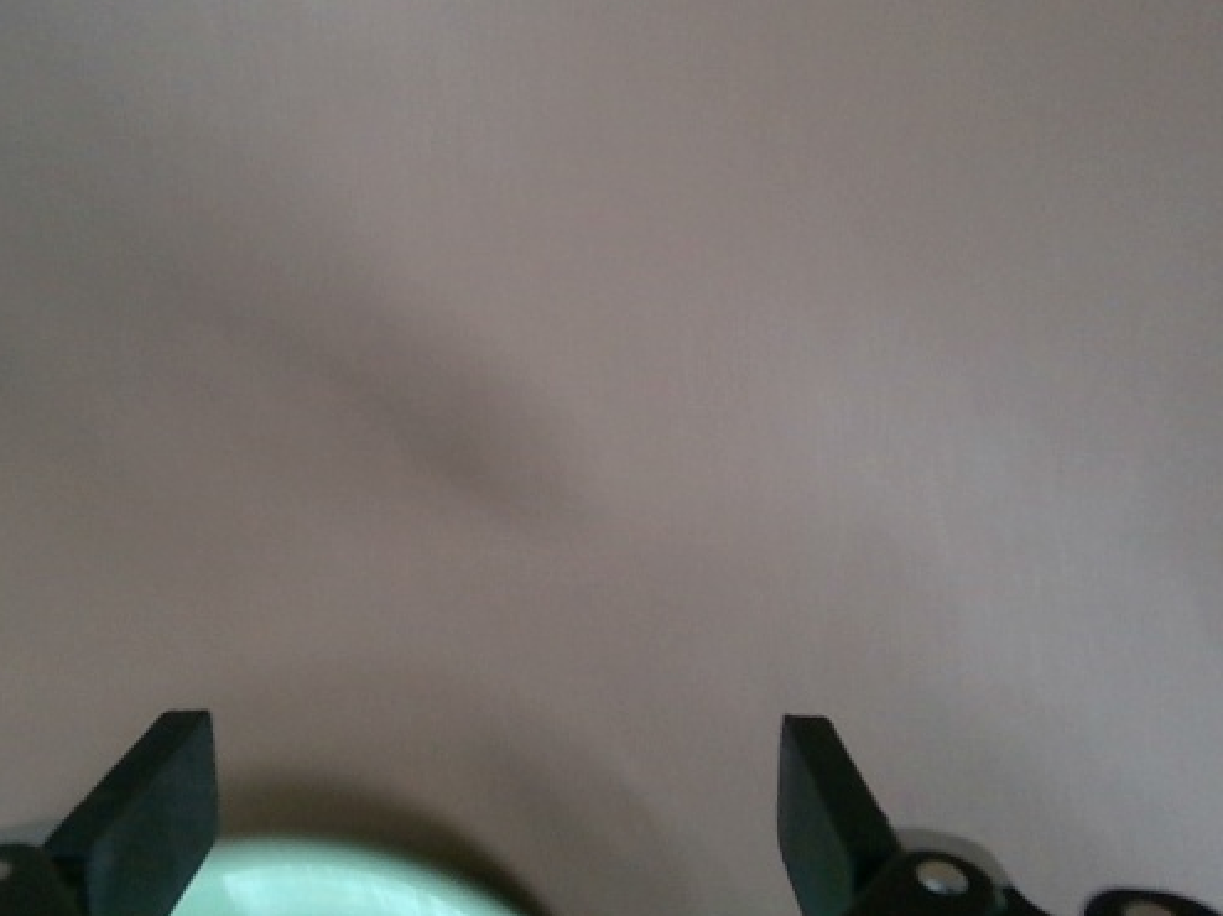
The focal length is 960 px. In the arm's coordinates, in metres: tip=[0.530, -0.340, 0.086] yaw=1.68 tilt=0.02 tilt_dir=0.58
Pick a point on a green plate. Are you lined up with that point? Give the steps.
Green plate: at (278, 914)
Going straight down, the gripper lands at: (516, 604)
Offset right in the image: about -0.068 m
Offset up in the image: about -0.085 m
Image right, in the arm's axes = (cos(yaw), sin(yaw)) = (cos(1.68), sin(1.68)) = (-0.109, 0.994)
Image up, in the arm's axes = (-sin(yaw), cos(yaw)) = (-0.994, -0.109)
Move = offset right * image right + offset up * image up = -0.068 * (-0.109, 0.994) + (-0.085) * (-0.994, -0.109) = (0.092, -0.058) m
Goal = tip + move = (0.530, -0.340) + (0.092, -0.058) = (0.622, -0.398) m
Length of the move = sqrt(0.092^2 + (-0.058)^2) = 0.109 m
Lined up (within 0.02 m)? 0.109 >= 0.02, so no
